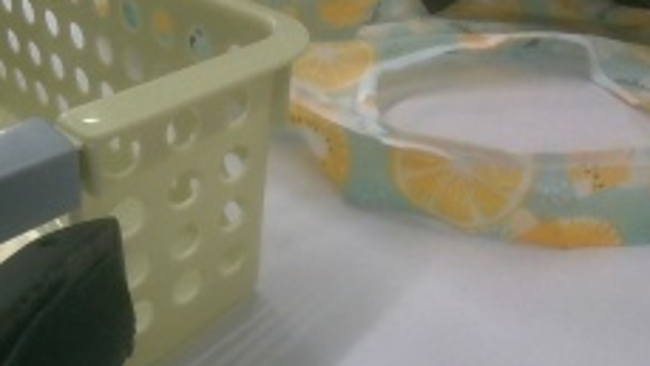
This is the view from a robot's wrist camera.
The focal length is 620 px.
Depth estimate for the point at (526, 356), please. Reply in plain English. The distance between the camera and the point at (526, 356) comes out to 17.4 centimeters.
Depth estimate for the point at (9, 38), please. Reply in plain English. The distance between the camera and the point at (9, 38) comes out to 24.0 centimeters.
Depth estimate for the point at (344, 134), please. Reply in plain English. The distance between the camera and the point at (344, 134) comes out to 22.3 centimeters.
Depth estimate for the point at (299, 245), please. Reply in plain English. The distance between the camera and the point at (299, 245) comes out to 20.8 centimeters.
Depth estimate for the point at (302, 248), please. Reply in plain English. The distance between the camera and the point at (302, 248) comes out to 20.7 centimeters.
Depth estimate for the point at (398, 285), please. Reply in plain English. The distance between the camera and the point at (398, 285) comes out to 19.5 centimeters.
